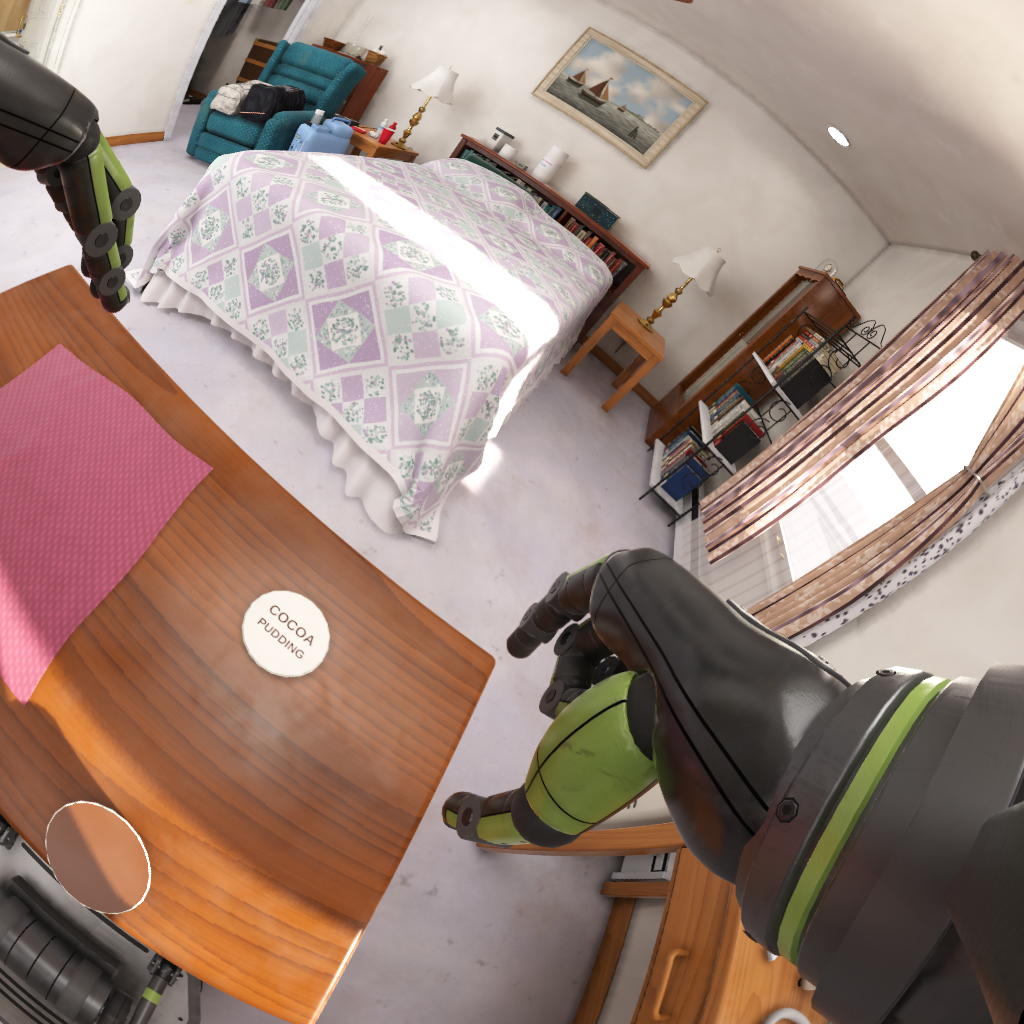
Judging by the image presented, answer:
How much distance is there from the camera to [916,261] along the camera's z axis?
5.254 feet

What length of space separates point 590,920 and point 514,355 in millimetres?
1671

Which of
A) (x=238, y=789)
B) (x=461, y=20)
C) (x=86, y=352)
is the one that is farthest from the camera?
(x=461, y=20)

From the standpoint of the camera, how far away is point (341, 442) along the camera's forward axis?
4.283 feet

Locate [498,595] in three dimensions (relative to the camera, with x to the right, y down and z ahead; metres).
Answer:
(-0.044, 0.273, 1.445)

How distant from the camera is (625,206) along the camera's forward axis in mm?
2604

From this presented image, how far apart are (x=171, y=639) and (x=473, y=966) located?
3.667 ft

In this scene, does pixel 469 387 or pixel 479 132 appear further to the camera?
pixel 479 132

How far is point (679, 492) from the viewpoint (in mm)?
2347

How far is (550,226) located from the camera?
2.278 m

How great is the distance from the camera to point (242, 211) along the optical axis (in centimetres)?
105.0

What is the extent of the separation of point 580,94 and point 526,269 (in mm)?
2051

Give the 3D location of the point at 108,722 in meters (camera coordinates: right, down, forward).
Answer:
(-0.269, 0.140, 0.188)

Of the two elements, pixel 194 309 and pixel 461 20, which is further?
pixel 461 20

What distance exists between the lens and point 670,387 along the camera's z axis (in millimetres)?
3286

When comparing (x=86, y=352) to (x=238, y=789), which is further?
(x=86, y=352)

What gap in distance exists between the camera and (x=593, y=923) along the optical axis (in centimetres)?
89.9

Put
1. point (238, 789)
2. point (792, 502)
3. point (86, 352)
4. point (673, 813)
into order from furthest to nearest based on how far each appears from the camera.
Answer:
point (792, 502), point (86, 352), point (238, 789), point (673, 813)

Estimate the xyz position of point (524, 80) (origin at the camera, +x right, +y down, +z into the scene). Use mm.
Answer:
(92, -3165, 2193)

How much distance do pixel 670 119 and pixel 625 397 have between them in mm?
2159

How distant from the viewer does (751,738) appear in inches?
2.38

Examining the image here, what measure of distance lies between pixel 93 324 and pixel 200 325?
1.294m

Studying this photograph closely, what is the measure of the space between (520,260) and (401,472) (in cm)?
112.1
